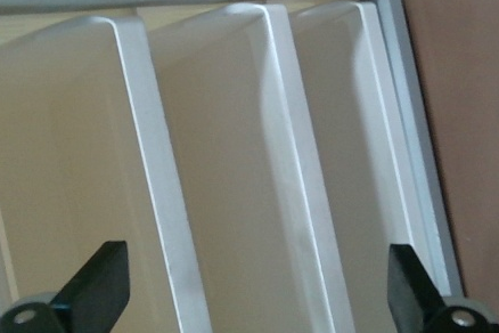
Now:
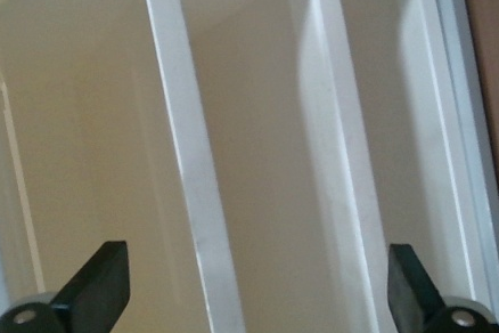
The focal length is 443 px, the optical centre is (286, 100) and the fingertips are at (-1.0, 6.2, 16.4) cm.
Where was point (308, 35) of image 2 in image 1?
[266, 72]
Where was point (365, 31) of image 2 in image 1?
[322, 61]
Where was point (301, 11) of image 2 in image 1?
[260, 50]
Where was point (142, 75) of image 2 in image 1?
[117, 115]
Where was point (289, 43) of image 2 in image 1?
[251, 79]
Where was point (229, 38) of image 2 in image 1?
[197, 70]
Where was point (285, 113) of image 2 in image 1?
[249, 140]
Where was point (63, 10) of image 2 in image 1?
[42, 56]
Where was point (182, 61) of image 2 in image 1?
[153, 104]
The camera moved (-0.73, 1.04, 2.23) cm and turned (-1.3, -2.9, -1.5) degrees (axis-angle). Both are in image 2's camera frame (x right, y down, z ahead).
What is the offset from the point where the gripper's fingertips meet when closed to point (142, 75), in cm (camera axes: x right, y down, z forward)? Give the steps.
In image 1: (117, 115)
Lens distortion: small
Without the rotation = (117, 115) rotated by (1.3, 2.9, 1.5) degrees = (142, 101)
Disparity in y = 101 - 75 = 26 px
Pixels from centre = 101 - 100 = 1 px
Depth = (focal length × move down - pixels from centre × move ahead) / disparity = (443 × 1.04 - 1 × 2.23) / 26 = (460.72 - 2.23) / 26 = 458.49 / 26 = 17.6 cm
Right of the camera = (x - centre x) × depth / focal length = (142 - 286) × 17.6 / 443 = -5.7 cm
Down from the camera = (y - centre y) × depth / focal length = (75 - 100) × 17.6 / 443 = -1.0 cm
Offset = (right, down, depth) - fingertips = (-5.7, -1.0, 17.6) - (-1.0, 6.2, 16.4) = (-4.7, -7.2, 1.2) cm
Would the fingertips close on that exact spot? no
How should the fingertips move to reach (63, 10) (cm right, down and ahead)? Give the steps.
In image 1: (42, 56)
Lens distortion: small
Without the rotation = (42, 56) rotated by (1.3, 2.9, 1.5) degrees = (71, 41)
Disparity in y = 41 - 10 = 31 px
Pixels from centre = 41 - 100 = -59 px
Depth = (focal length × move down - pixels from centre × move ahead) / disparity = (443 × 1.04 - (-59) × 2.23) / 31 = (460.72 - (-131.57)) / 31 = 592.29 / 31 = 19.1 cm
Right of the camera = (x - centre x) × depth / focal length = (63 - 286) × 19.1 / 443 = -9.6 cm
Down from the camera = (y - centre y) × depth / focal length = (10 - 100) × 19.1 / 443 = -3.9 cm
Offset = (right, down, depth) - fingertips = (-9.6, -3.9, 19.1) - (-1.0, 6.2, 16.4) = (-8.6, -10.1, 2.7) cm
Would the fingertips close on that exact spot? no
